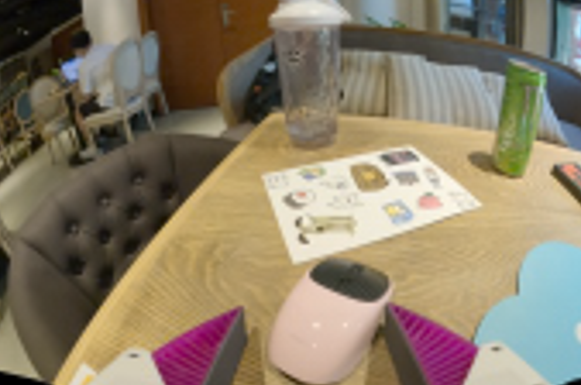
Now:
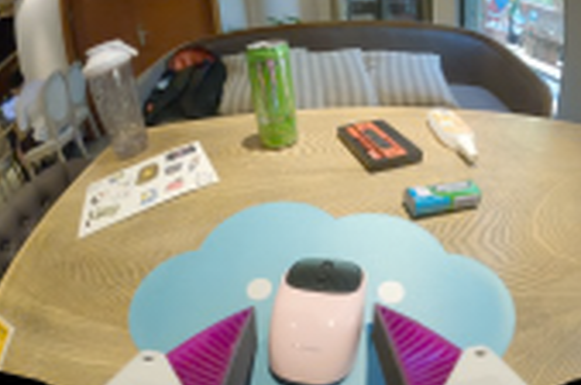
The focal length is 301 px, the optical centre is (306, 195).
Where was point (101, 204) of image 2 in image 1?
[312, 210]
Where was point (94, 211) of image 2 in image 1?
[305, 219]
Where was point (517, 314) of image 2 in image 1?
out of view
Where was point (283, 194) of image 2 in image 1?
[552, 232]
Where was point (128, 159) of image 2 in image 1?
[316, 150]
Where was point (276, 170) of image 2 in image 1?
[529, 202]
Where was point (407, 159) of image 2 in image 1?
out of view
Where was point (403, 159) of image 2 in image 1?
out of view
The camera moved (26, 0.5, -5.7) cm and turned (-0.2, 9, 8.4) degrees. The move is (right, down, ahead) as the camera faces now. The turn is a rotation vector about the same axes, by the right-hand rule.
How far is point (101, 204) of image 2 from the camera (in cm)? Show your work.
In image 1: (312, 210)
Lens distortion: too large to triangulate
Depth by eye ≈ 36.6 cm
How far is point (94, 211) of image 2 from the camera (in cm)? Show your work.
In image 1: (305, 219)
Lens distortion: too large to triangulate
Depth by eye ≈ 35.4 cm
